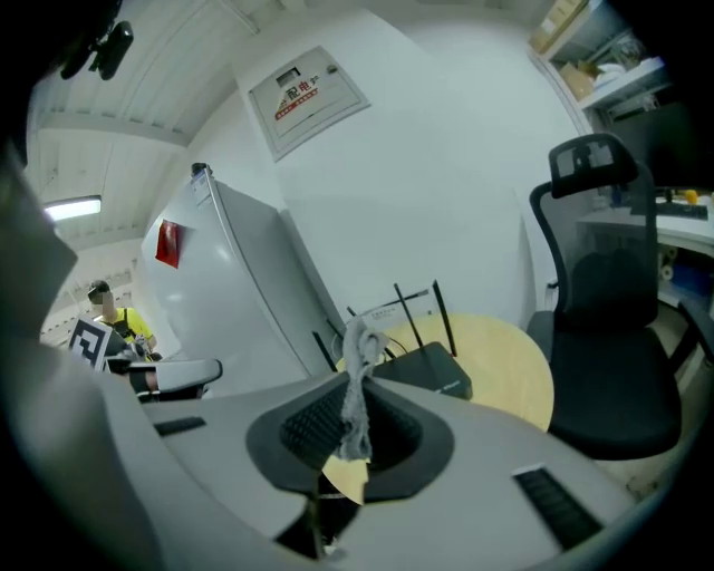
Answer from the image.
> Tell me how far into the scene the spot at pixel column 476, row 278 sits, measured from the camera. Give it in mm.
624 millimetres.
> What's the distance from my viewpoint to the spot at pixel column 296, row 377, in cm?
50.5 centimetres.
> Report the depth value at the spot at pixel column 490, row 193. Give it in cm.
52.7 centimetres.
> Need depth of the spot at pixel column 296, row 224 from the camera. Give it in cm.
70.2 centimetres.
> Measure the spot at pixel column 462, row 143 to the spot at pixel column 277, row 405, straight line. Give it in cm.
88.2 centimetres.
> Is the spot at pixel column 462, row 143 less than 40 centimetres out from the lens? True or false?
False.
